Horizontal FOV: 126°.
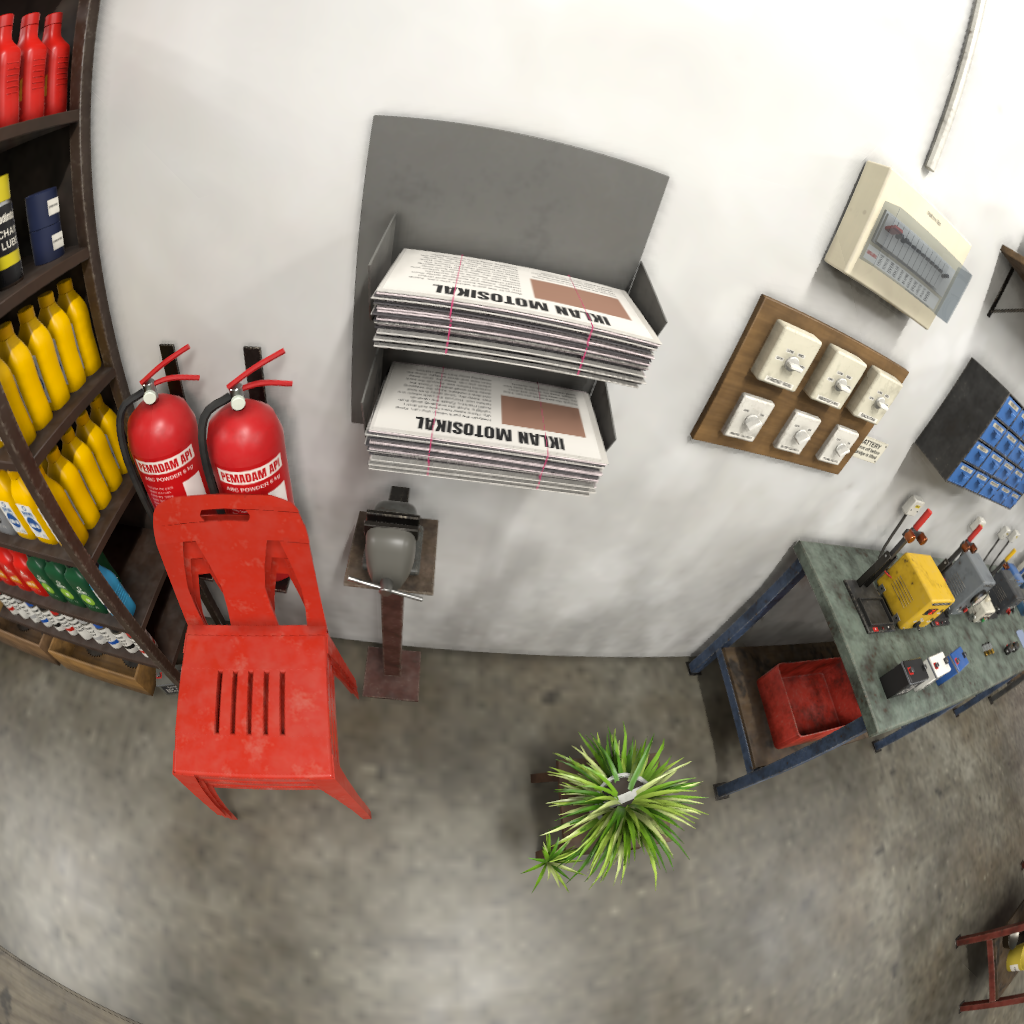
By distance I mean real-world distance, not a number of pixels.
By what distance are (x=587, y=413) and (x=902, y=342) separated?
82.6cm

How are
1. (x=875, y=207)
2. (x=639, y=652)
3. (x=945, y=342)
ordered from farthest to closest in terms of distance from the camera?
(x=639, y=652) → (x=945, y=342) → (x=875, y=207)

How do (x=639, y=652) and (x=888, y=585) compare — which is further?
(x=639, y=652)

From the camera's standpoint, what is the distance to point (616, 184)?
59.2 cm

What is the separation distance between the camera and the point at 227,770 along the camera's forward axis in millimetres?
759

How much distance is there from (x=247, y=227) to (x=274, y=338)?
8.91 inches

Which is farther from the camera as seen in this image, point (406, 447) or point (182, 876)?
point (182, 876)

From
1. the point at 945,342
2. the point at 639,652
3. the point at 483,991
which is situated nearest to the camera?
the point at 945,342

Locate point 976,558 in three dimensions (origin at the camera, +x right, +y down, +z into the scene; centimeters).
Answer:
(181.6, 18.2, 115.8)

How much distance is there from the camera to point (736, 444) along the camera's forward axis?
985 millimetres

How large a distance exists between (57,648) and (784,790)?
296.1cm

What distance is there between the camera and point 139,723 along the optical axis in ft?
3.752

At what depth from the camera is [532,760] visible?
1.452m

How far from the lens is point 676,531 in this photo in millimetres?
1235

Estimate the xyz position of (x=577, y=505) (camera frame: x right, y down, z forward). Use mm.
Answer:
(162, -16, 1140)

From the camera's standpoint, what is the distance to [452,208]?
61.7 cm

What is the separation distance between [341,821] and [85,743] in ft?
3.313

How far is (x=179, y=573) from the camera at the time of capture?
2.828 feet

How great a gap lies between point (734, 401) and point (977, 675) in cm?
154.3

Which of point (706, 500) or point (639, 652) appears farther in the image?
point (639, 652)

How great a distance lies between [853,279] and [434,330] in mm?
844

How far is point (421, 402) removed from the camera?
0.735m

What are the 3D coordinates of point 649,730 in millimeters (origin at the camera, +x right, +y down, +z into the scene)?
(532, 845, 1607)
